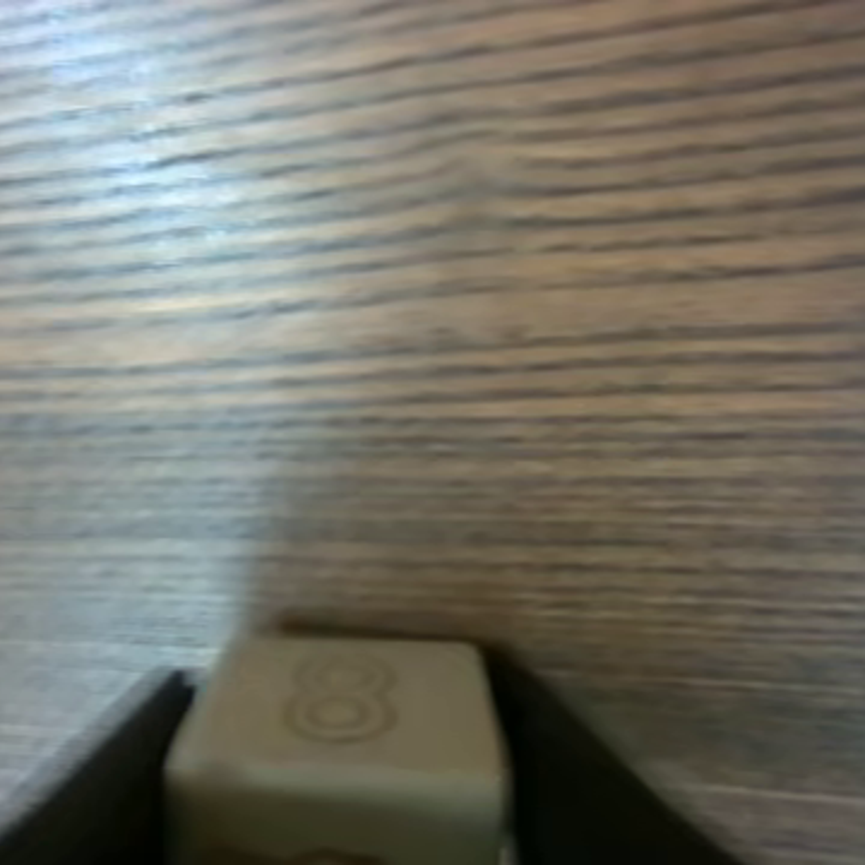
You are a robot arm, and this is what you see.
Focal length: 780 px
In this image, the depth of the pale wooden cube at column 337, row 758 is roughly 3 inches.
